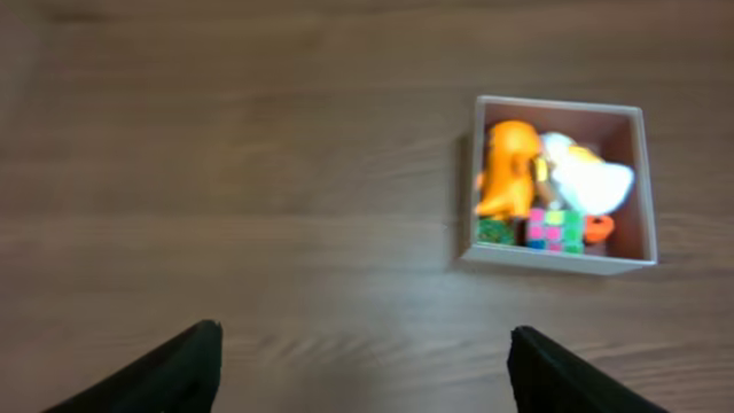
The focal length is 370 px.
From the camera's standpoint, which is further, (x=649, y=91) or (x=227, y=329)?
(x=649, y=91)

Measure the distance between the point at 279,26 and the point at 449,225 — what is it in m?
0.441

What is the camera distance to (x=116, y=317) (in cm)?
49.6

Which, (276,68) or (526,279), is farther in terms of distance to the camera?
(276,68)

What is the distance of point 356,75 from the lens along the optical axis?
1.944 feet

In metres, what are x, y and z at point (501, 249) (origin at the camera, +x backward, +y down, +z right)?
(-0.410, 0.045, 0.146)

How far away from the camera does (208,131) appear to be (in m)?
0.577

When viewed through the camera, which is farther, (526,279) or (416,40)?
(416,40)

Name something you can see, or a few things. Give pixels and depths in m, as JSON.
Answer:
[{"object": "container", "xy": [560, 258], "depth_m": 0.415}]

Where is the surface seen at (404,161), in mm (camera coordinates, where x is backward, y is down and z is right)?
(-542, -69, 51)

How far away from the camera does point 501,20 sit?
61.0 cm

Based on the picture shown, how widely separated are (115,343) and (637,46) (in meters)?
0.876

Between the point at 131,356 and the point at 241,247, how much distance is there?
0.195 meters

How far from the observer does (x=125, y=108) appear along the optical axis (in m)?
0.599

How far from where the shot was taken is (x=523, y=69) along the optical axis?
1.897ft

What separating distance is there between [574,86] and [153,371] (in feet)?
2.116

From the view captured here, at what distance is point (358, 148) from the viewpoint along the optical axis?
1.812 feet

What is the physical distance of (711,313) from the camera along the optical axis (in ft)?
1.493
